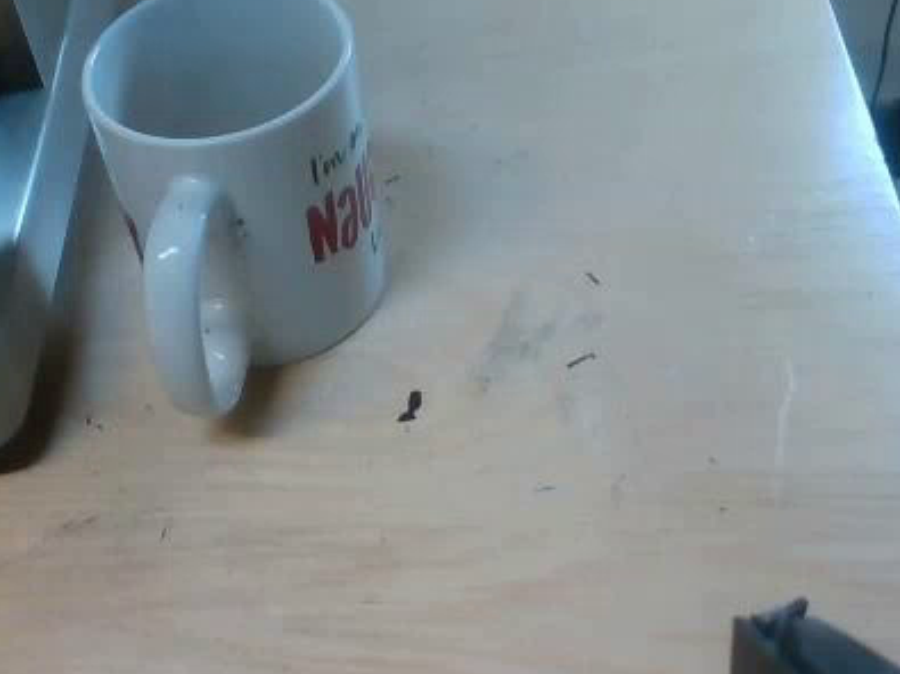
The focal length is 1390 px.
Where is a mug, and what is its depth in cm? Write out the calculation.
Pixel: (219, 87)
Opposite edges: (130, 218), (368, 155)
Span in pixels = sqrt((368 - 130)^2 + (218 - 155)^2) = 246 px
Physical span ≈ 7.5 cm
Depth = focal length * physical span / span in pixels = 1390 * 7.5 / 246 = 42.4 cm
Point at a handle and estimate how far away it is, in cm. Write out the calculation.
Pixel: (194, 288)
Opposite edges: (181, 178), (206, 415)
Span in pixels = sqrt((206 - 181)^2 + (415 - 178)^2) = 238 px
Physical span ≈ 7.0 cm
Depth = focal length * physical span / span in pixels = 1390 * 7.0 / 238 = 40.9 cm
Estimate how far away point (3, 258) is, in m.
0.44
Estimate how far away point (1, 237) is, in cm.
44.1
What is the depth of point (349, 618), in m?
0.39
